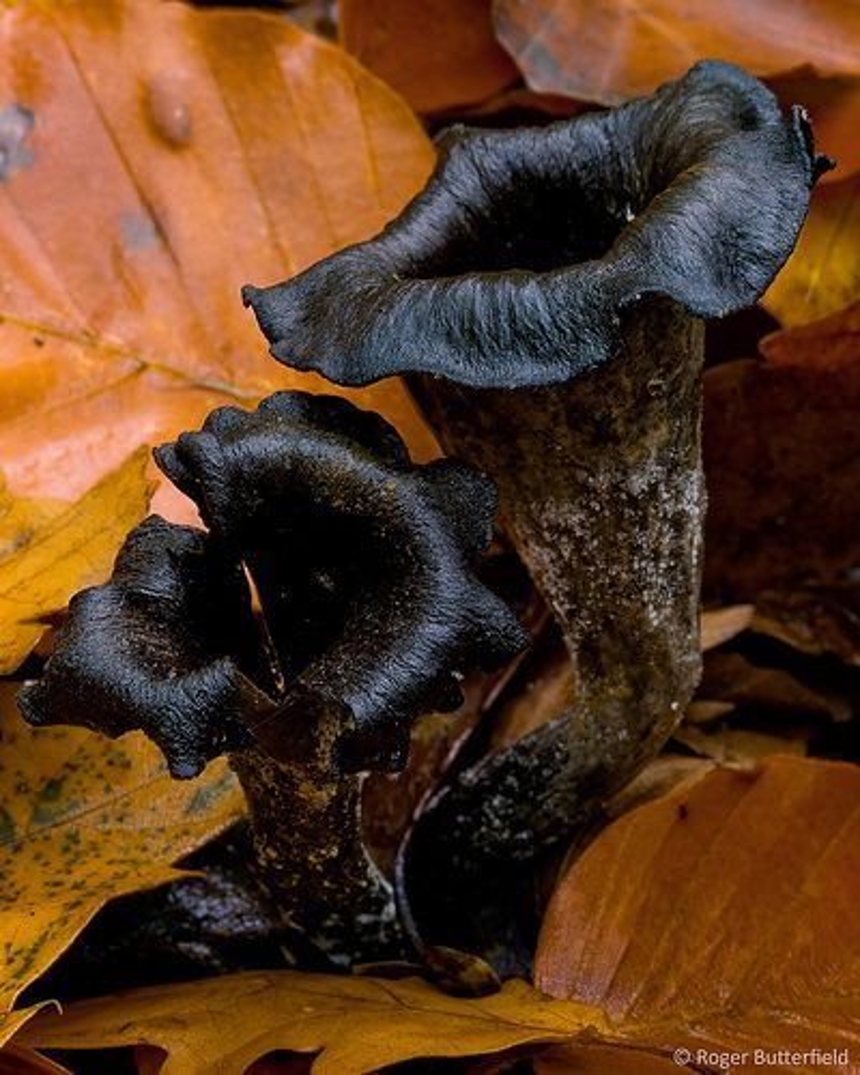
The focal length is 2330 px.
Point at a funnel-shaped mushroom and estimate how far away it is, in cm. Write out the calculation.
Pixel: (613, 405)
Endpoints: (536, 850), (594, 115)
Size in the image = √((594 − 536)² + (850 − 115)²) = 737 px
Real size ≈ 7.8 cm
Distance from the camera = focal length × real size ÷ size in the image = 2330 × 7.8 ÷ 737 = 24.7 cm
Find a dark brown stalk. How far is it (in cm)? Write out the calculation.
Pixel: (590, 575)
Endpoints: (542, 850), (637, 308)
Size in the image = √((637 − 542)² + (850 − 308)²) = 550 px
Real size ≈ 6.0 cm
Distance from the camera = focal length × real size ÷ size in the image = 2330 × 6.0 ÷ 550 = 25.4 cm
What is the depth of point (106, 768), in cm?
25.9
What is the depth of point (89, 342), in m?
0.292
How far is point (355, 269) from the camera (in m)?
0.240
